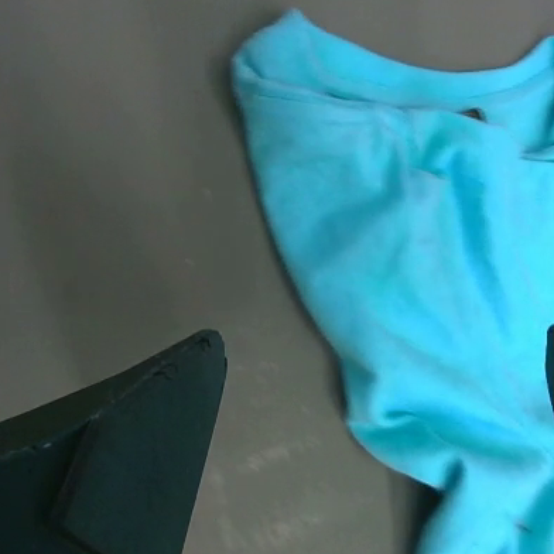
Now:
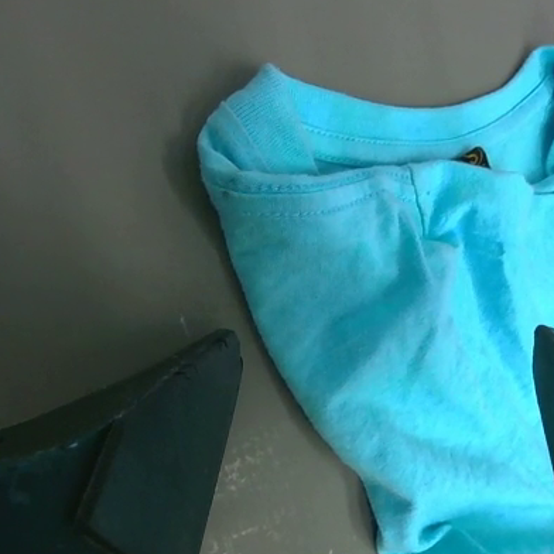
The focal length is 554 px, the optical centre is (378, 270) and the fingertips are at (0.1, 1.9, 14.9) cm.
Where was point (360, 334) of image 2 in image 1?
[347, 230]
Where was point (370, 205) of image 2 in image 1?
[366, 128]
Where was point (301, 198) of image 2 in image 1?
[307, 106]
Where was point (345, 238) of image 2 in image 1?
[340, 147]
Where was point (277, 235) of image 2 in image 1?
[286, 134]
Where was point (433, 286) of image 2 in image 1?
[412, 203]
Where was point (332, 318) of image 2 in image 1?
[325, 212]
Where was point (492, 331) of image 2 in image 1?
[473, 264]
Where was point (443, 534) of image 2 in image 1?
[405, 420]
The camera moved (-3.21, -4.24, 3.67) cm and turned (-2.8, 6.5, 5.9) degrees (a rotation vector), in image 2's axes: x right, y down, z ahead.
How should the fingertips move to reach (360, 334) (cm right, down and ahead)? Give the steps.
Same point in image 1: (347, 230)
Lens distortion: small
Without the rotation = (347, 230) rotated by (2.8, -6.5, -5.9) degrees = (278, 209)
Parallax in y = 209 − 334 = -125 px
Pixels from centre = 209 − 270 = -61 px
Depth = (focal length × move down − pixels from centre × move ahead) / parallax = (554 × (-4.24) − (-61) × 3.67) / (-125) = (-2348.96 − (-223.87)) / (-125) = -2125.09 / (-125) = 17.0 cm
Right of the camera = (x − centre x) × depth / focal length = (360 − 378) × 17.0 / 554 = -0.6 cm
Down from the camera = (y − centre y) × depth / focal length = (334 − 270) × 17.0 / 554 = 2.0 cm
Offset = (right, down, depth) − fingertips = (-0.6, 2.0, 17.0) − (0.1, 1.9, 14.9) = (-0.7, 0.1, 2.1) cm
If I closed now, would that point be between the fingertips? maybe
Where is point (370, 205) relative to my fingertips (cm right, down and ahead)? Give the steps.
Same point in image 1: (366, 128)
Lens distortion: small
Without the rotation = (366, 128) rotated by (2.8, -6.5, -5.9) degrees = (286, 102)
Parallax in y = 102 − 205 = -103 px
Pixels from centre = 102 − 270 = -168 px
Depth = (focal length × move down − pixels from centre × move ahead) / parallax = (554 × (-4.24) − (-168) × 3.67) / (-103) = (-2348.96 − (-616.56)) / (-103) = -1732.4 / (-103) = 16.8 cm
Right of the camera = (x − centre x) × depth / focal length = (370 − 378) × 16.8 / 554 = -0.2 cm
Down from the camera = (y − centre y) × depth / focal length = (205 − 270) × 16.8 / 554 = -2.0 cm
Offset = (right, down, depth) − fingertips = (-0.2, -2.0, 16.8) − (0.1, 1.9, 14.9) = (-0.3, -3.9, 1.9) cm
If I closed now, would that point be between the fingertips? no
